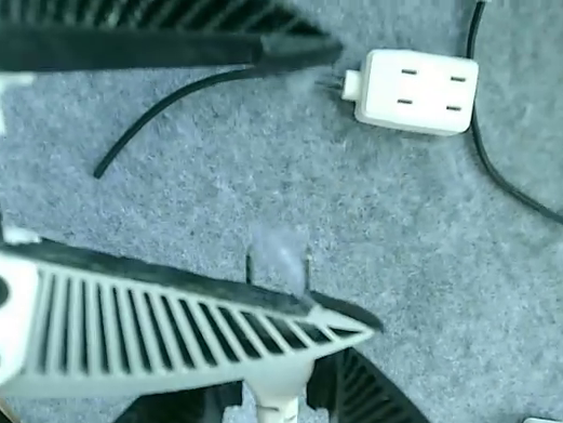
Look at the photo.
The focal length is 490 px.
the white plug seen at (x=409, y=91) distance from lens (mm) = 208
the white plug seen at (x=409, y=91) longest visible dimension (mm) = 57
